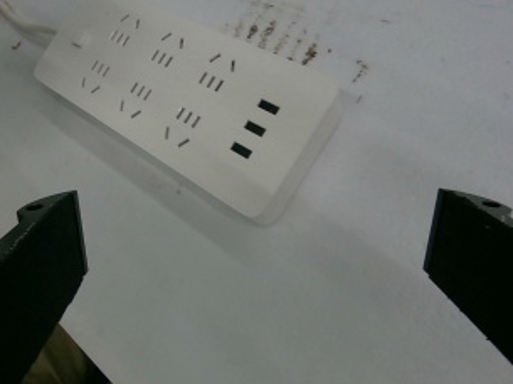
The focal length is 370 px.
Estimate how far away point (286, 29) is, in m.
0.241
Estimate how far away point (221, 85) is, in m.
0.214
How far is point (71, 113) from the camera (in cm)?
29.3
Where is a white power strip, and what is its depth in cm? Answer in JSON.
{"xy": [224, 108], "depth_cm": 20.9}
